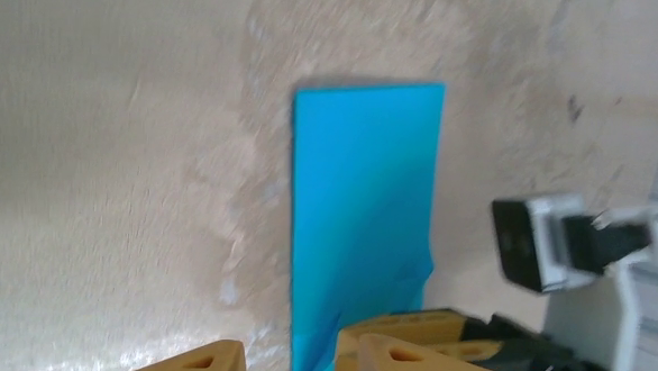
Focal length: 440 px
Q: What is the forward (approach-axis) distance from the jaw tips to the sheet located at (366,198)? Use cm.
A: 11.1 cm.
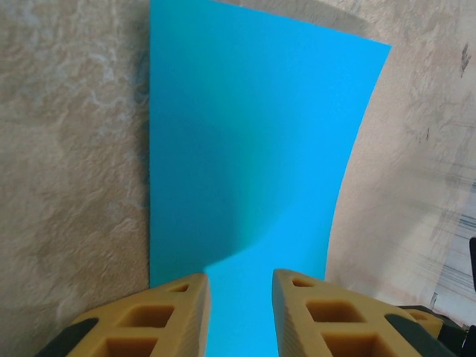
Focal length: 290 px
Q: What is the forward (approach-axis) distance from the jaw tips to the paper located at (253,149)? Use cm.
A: 1.4 cm.
